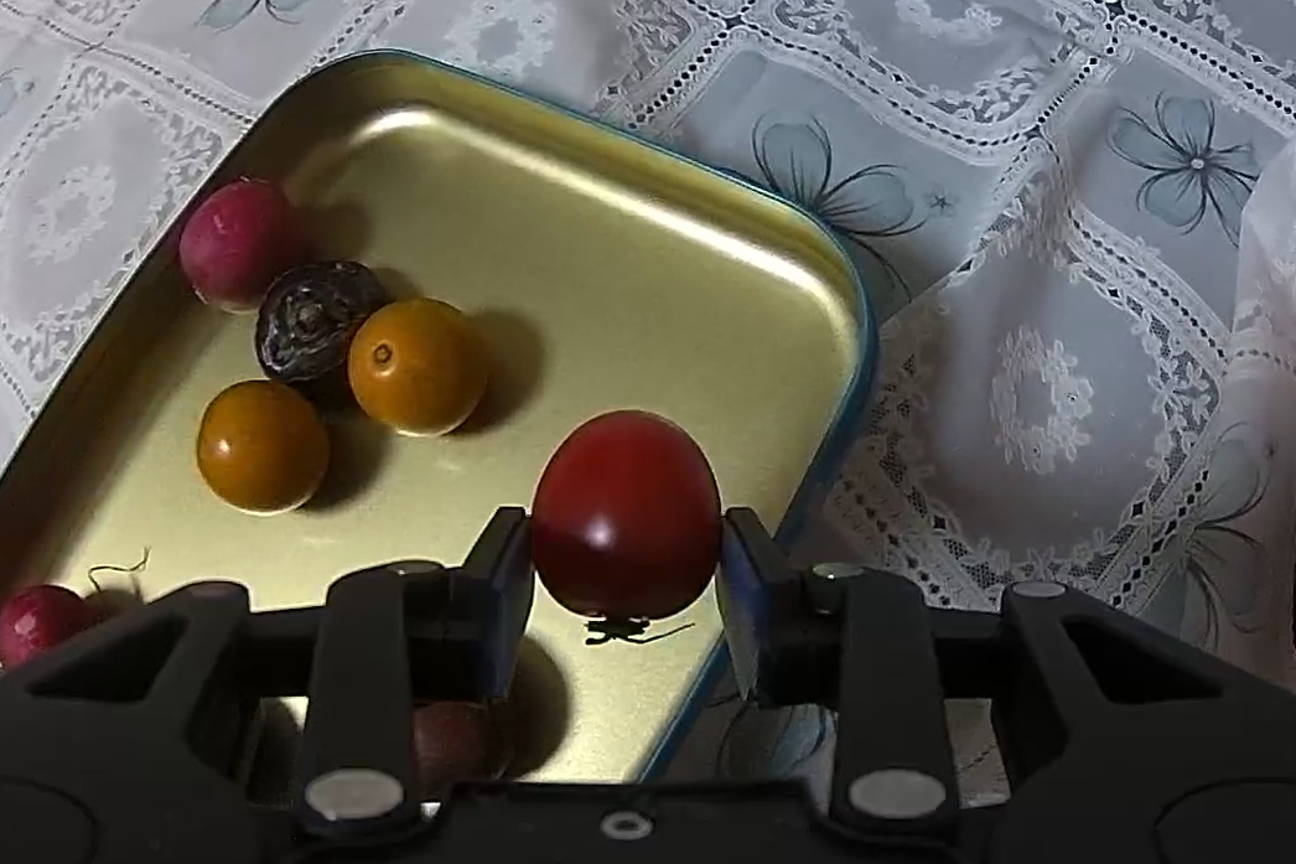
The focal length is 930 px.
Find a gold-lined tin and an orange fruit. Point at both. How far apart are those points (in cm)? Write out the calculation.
Gold-lined tin: at (618, 270), depth ~ 26.1 cm
Orange fruit: at (419, 366), depth ~ 22.7 cm
Gap across the image ~ 5.5 cm
Depth gap = 26.1 - 22.7 = 3.4 cm
Straight-line distance = sqrt(gap across the image**2 + depth gap**2) = sqrt(5.5**2 + 3.4**2) = 6.5 cm
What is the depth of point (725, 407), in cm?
23.9
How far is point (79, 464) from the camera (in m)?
0.260
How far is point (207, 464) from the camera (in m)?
0.234
